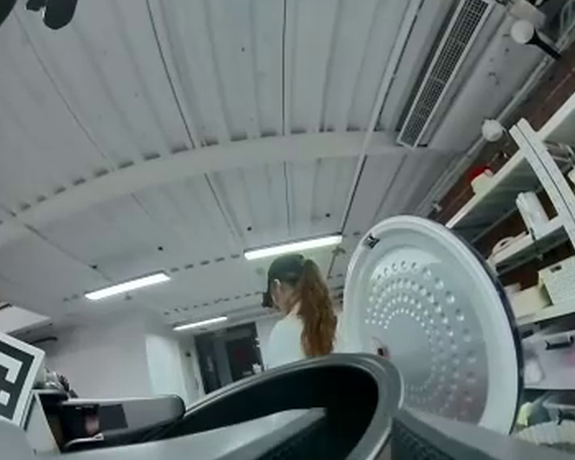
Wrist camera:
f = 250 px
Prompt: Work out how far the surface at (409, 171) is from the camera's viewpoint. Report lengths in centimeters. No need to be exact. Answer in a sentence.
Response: The camera sees the surface at (409, 171) at a depth of 264 centimeters.

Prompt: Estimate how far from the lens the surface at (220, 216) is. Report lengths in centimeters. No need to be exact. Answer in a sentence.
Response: Along the camera's viewing axis, the surface at (220, 216) is 289 centimeters out.

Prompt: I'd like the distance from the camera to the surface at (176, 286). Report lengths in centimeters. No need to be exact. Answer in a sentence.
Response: The surface at (176, 286) is at a depth of 420 centimeters.

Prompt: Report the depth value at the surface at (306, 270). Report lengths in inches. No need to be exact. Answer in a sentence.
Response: The surface at (306, 270) is at a depth of 36 inches.

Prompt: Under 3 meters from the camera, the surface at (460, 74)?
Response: Yes.

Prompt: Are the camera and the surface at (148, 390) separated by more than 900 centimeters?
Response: No.

